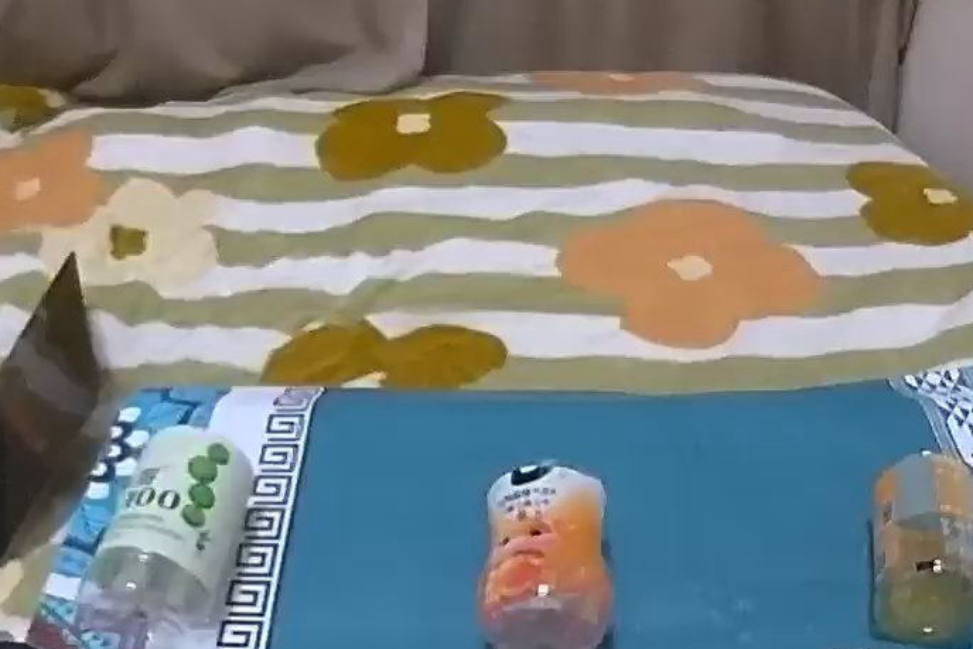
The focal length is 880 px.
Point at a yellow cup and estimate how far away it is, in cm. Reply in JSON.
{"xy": [928, 546], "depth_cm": 35.7}
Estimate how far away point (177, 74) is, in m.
1.43
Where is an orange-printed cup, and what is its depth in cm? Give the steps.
Location: (543, 570)
Edges: (482, 568), (607, 568)
Size in pixels = 607 − 482 = 125 px
Real size ≈ 5.5 cm
Distance = focal length × real size ÷ size in pixels = 880 × 5.5 ÷ 125 = 38.7 cm
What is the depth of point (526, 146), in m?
1.14
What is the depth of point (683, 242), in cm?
98.0
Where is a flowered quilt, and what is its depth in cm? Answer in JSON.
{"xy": [388, 204], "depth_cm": 106.4}
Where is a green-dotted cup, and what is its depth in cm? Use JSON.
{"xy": [163, 538], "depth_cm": 38.5}
